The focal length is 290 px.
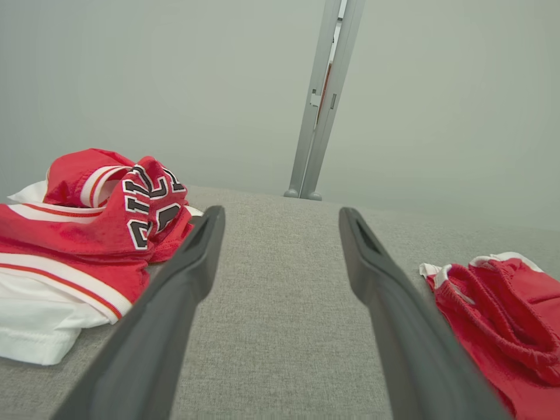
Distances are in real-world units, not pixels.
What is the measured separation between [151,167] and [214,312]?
14.5cm

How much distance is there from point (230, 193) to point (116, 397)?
0.399 meters

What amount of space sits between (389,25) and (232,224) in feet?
1.850

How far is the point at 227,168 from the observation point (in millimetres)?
735

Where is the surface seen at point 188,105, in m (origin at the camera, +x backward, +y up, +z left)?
(-0.651, 0.244, 0.215)

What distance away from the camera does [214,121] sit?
0.673 m

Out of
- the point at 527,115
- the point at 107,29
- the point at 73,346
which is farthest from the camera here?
the point at 527,115

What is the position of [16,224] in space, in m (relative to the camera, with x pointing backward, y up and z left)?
(-0.210, -0.012, 0.206)

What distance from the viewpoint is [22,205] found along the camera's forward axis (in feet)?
0.767

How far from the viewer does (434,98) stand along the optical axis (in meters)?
0.680

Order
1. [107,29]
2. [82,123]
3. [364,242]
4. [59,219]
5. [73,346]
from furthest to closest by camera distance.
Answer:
[82,123]
[107,29]
[59,219]
[73,346]
[364,242]

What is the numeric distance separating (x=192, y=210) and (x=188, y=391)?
0.650 feet

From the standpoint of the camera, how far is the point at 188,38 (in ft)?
1.914

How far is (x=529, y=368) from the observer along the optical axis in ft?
0.702

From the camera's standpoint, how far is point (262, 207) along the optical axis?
1.346ft

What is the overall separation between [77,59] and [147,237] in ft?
1.868

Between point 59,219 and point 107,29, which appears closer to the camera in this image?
point 59,219

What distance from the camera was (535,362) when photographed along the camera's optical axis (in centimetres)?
20.2

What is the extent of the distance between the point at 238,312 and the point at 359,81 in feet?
1.971

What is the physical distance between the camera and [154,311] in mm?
66

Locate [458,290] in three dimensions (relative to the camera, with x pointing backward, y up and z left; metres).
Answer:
(-0.263, -0.073, -0.162)

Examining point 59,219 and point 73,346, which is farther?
point 59,219

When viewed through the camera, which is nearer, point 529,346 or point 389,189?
point 529,346
